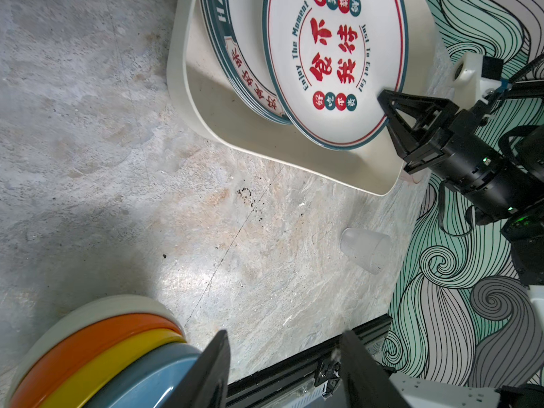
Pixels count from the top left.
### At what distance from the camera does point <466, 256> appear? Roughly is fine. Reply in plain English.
I'd estimate 65 cm.

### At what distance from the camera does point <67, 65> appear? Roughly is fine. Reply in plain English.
I'd estimate 18 cm.

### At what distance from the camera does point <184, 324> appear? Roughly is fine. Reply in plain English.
I'd estimate 29 cm.

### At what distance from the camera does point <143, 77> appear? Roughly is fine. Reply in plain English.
I'd estimate 21 cm.

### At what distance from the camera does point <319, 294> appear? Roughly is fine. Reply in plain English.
I'd estimate 46 cm.

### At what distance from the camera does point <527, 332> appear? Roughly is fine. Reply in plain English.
I'd estimate 54 cm.

